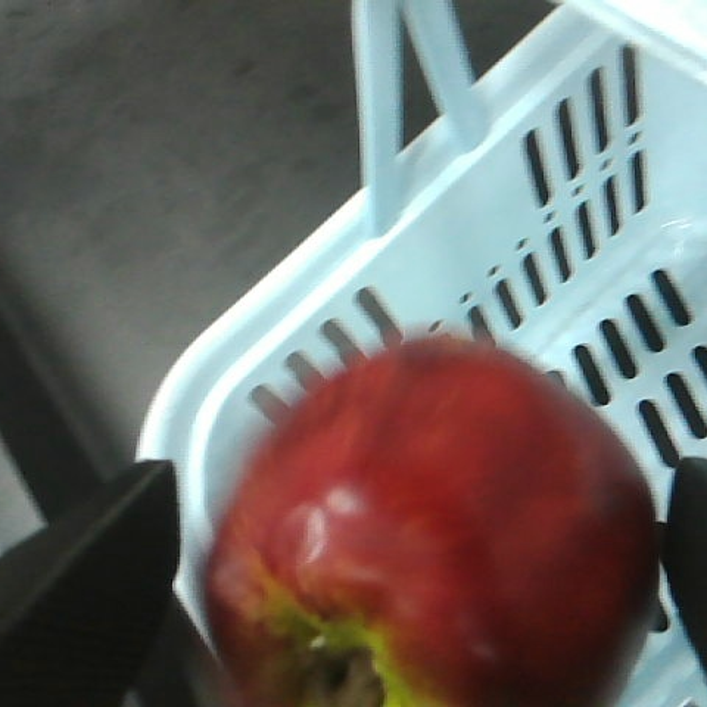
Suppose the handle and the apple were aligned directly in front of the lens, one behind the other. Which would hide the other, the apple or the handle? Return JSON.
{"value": "the apple"}
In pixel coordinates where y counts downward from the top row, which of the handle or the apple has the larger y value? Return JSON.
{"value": "the apple"}
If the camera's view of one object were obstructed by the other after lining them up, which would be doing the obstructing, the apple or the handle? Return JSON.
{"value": "the apple"}
